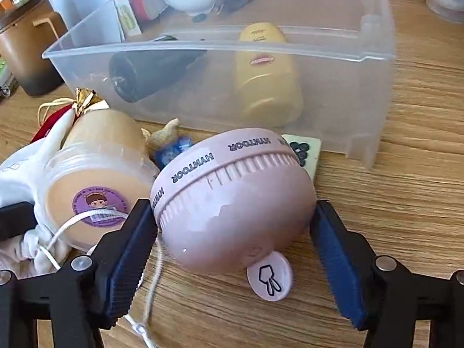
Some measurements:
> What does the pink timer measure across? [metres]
0.055
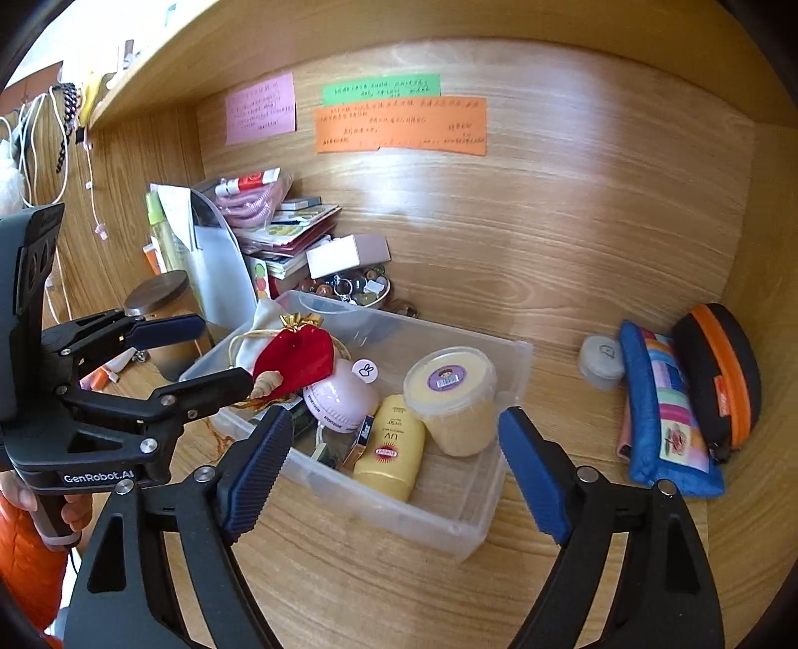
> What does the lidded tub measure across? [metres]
0.061
